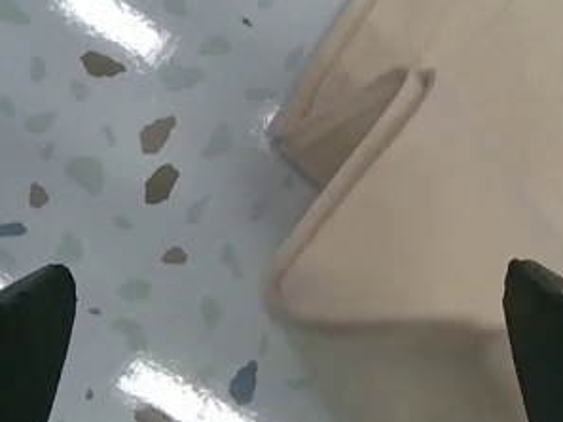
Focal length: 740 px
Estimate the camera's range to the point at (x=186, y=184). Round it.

35 centimetres.

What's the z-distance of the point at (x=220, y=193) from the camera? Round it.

35 centimetres.

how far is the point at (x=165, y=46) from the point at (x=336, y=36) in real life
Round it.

8 centimetres.

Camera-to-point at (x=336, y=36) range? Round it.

35 centimetres.

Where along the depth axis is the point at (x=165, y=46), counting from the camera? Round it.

34 centimetres.

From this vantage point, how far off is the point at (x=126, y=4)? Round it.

34 centimetres.

